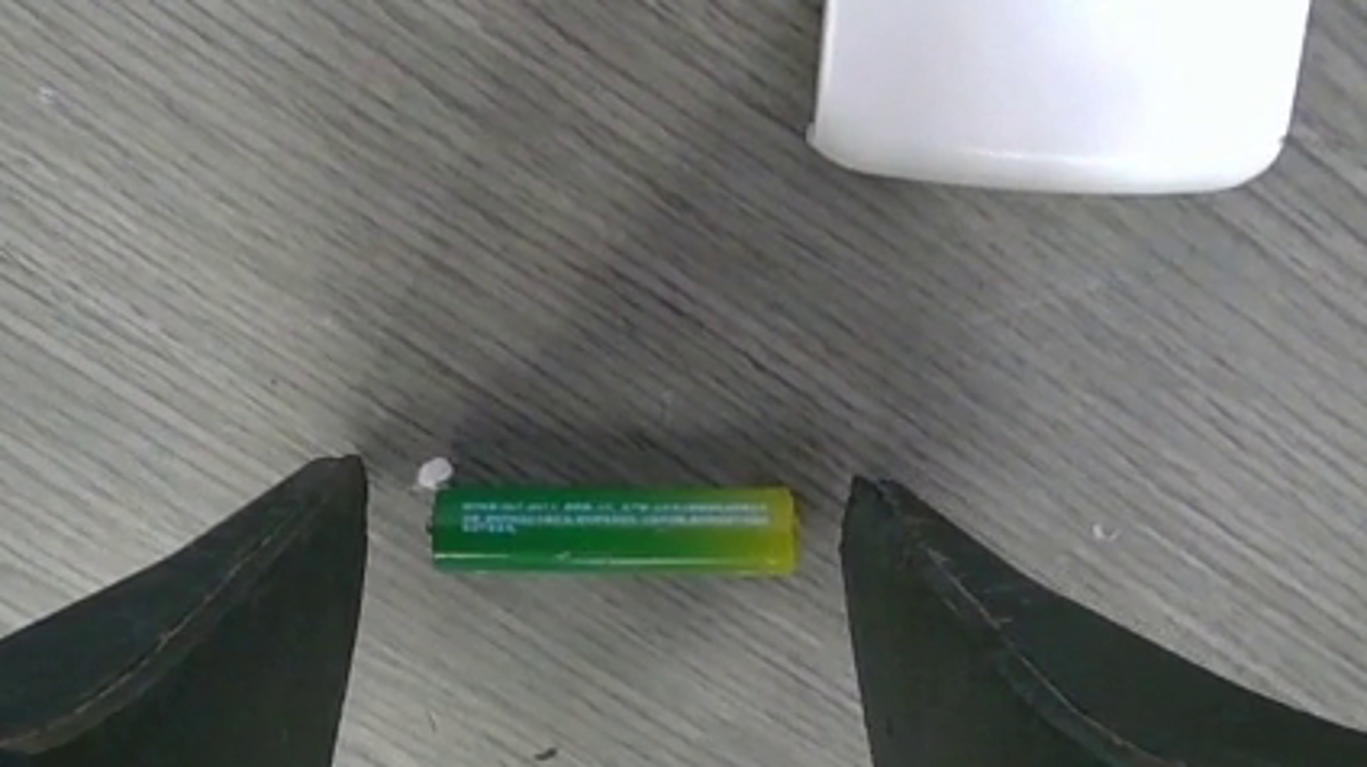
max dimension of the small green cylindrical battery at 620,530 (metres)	0.043
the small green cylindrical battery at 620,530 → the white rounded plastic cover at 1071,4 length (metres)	0.075
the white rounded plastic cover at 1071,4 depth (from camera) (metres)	0.127
